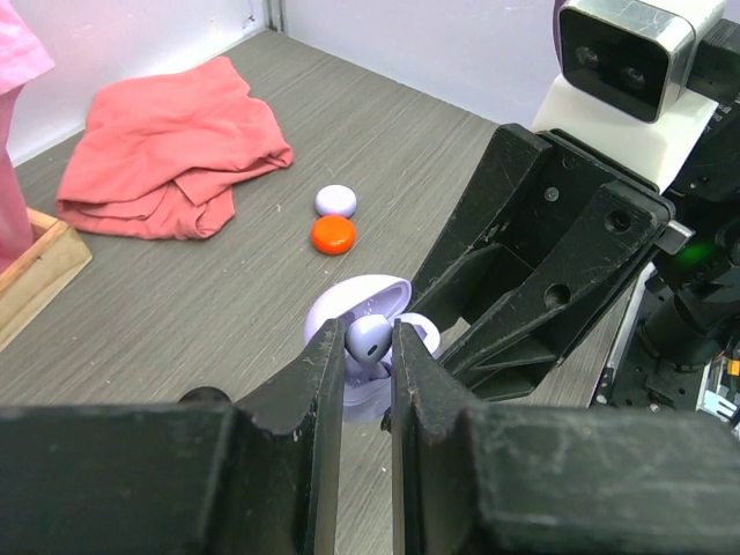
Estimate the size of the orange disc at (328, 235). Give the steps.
True size ≈ 4.8 cm
Edges: (311, 235), (355, 235)
Apparent size = 355 - 311 = 44 px
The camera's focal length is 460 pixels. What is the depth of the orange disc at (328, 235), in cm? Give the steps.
Distance from the camera = focal length · true size / apparent size = 460 · 4.8 / 44 = 50.2 cm
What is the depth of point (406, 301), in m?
0.174
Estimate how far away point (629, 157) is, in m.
0.170
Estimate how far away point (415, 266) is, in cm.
50.3
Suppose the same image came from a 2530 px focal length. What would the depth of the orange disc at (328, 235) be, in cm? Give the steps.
Distance from the camera = focal length · true size / apparent size = 2530 · 4.8 / 44 = 276.0 cm
